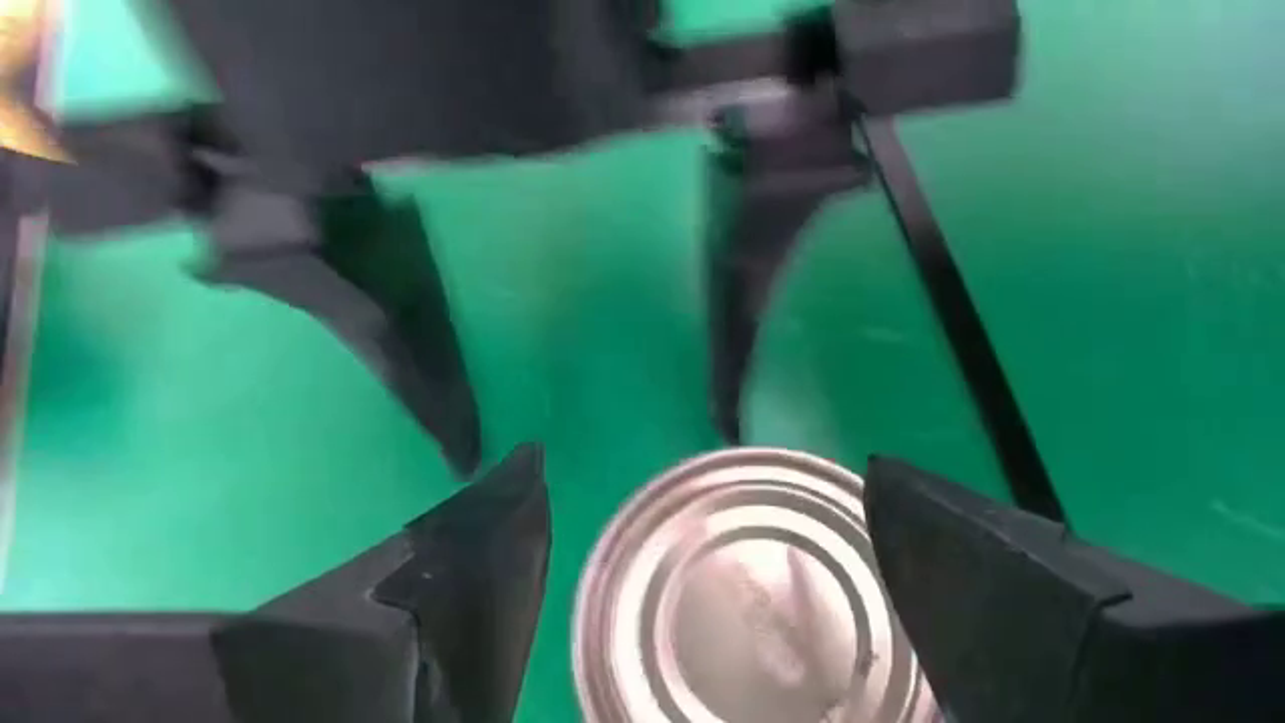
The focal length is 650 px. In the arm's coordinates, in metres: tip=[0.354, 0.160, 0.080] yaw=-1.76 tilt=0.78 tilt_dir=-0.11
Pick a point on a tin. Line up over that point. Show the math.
Tin: pixel (743, 601)
Going straight down, the gripper lands at: (713, 536)
Error right in the picture ~ 0.007 m
Error up in the picture ~ -0.015 m
Picture right, in the arm's axes = (cos(yaw), sin(yaw)) = (cos(-1.76), sin(-1.76)) = (-0.188, -0.982)
Picture up, in the arm's axes = (-sin(yaw), cos(yaw)) = (0.982, -0.188)
Move = error right * picture right + error up * picture up = 0.007 * (-0.188, -0.982) + (-0.015) * (0.982, -0.188) = (-0.016, -0.004) m
New position = tip + move = (0.354, 0.160) + (-0.016, -0.004) = (0.338, 0.156) m
Distance to move = sqrt((-0.016)**2 + (-0.004)**2) = 0.016 m
Lined up already (within 0.02 m)? 0.016 < 0.02, so yes
